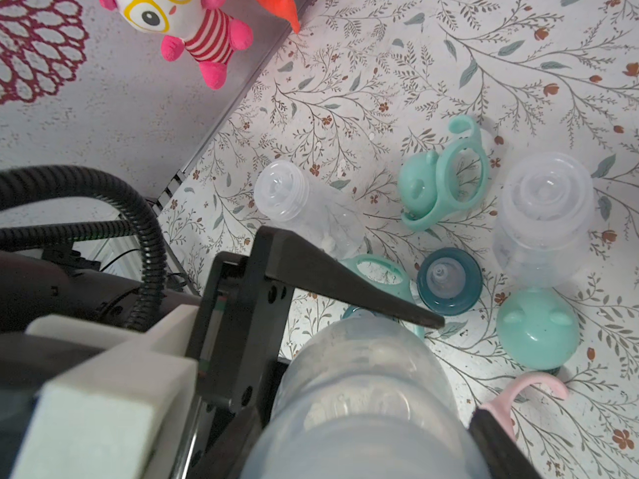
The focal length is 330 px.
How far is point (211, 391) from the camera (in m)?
0.131
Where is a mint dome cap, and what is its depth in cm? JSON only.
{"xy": [535, 328], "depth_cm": 27.1}
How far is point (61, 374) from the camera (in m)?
0.063
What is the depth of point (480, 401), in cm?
31.9
